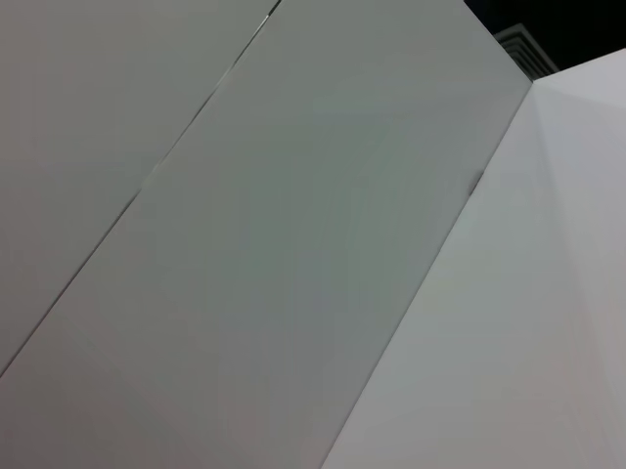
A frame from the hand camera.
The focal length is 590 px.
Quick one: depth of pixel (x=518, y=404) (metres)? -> 0.603 m
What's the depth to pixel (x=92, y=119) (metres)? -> 0.649 m
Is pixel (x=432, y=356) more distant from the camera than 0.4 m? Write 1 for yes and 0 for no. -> 1
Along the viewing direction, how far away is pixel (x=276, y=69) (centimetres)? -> 74.8 cm
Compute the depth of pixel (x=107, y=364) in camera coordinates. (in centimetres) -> 66.7 cm
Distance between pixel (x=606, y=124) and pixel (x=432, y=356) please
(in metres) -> 0.372 m
